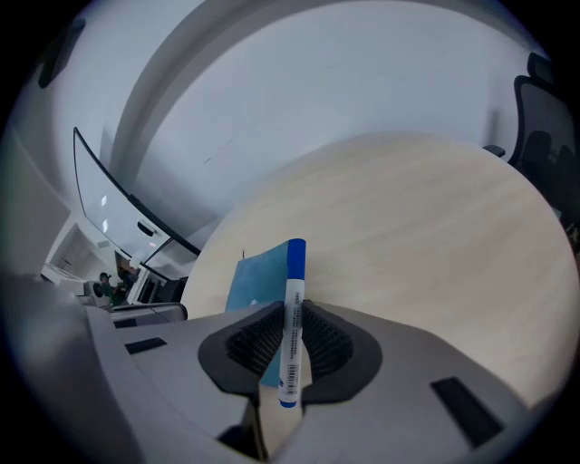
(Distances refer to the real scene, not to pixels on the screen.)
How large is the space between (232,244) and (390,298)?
15.84 inches

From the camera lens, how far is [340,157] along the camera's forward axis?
1.368 ft

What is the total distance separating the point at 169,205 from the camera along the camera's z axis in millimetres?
895

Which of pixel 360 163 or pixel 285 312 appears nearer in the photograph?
pixel 285 312

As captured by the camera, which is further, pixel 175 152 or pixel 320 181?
pixel 175 152

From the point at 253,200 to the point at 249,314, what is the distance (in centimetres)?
50.7

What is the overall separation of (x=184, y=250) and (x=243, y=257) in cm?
159.2

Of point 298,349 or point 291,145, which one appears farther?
point 291,145

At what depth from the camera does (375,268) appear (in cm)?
16.3

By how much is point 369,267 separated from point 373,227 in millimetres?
72

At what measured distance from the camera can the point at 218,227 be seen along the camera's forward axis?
56.0cm

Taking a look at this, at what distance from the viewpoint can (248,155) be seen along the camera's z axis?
24.64 inches

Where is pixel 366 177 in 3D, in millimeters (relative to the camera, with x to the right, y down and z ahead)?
(178, -133, 288)

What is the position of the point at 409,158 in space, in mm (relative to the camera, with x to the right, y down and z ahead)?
(294, -188, 254)

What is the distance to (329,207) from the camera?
287 millimetres

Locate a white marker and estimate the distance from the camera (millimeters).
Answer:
(294, 273), 118 millimeters

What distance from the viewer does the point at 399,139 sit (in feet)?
1.073

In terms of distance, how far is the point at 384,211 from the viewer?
209 mm
